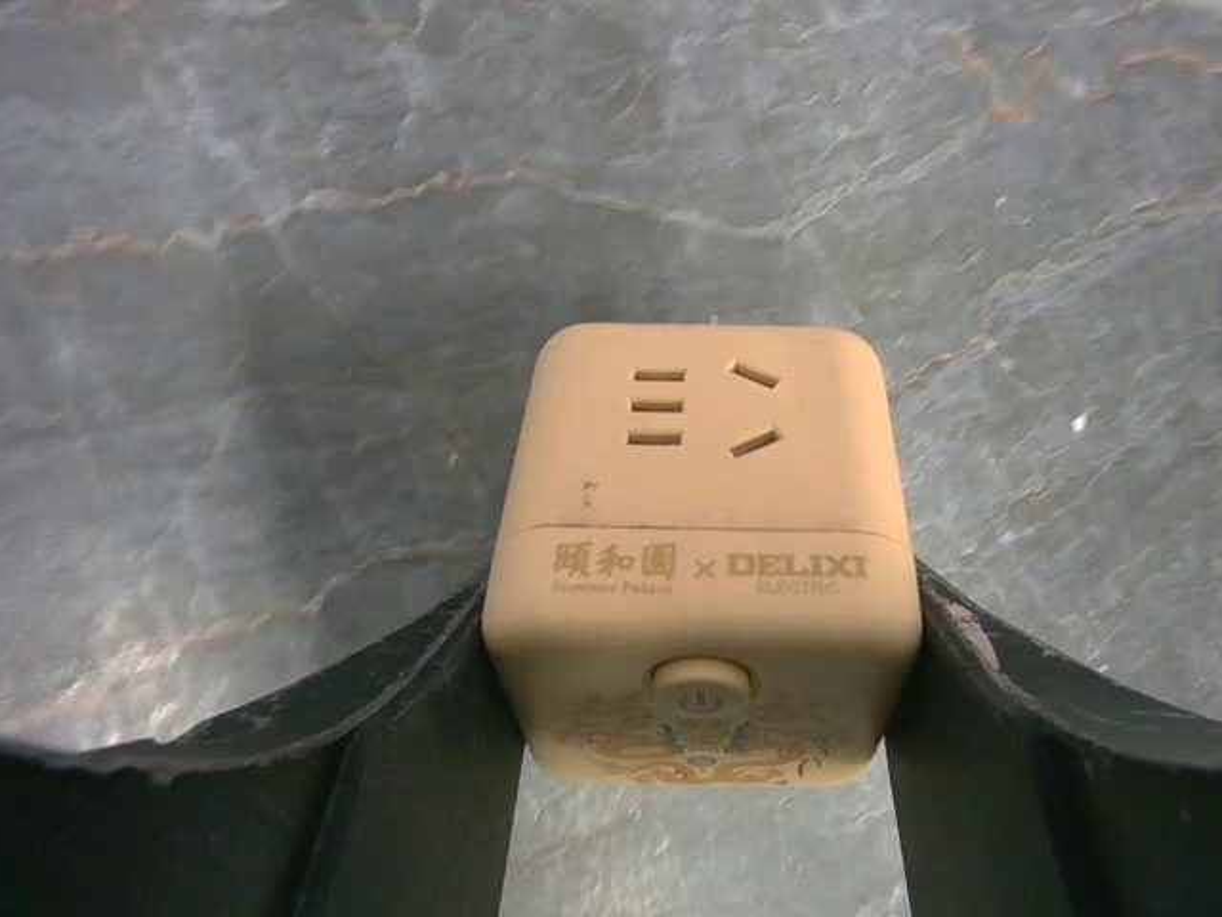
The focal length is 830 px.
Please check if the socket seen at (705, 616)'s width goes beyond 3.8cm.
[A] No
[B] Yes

[B] Yes

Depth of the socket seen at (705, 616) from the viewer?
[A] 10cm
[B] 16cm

[A] 10cm

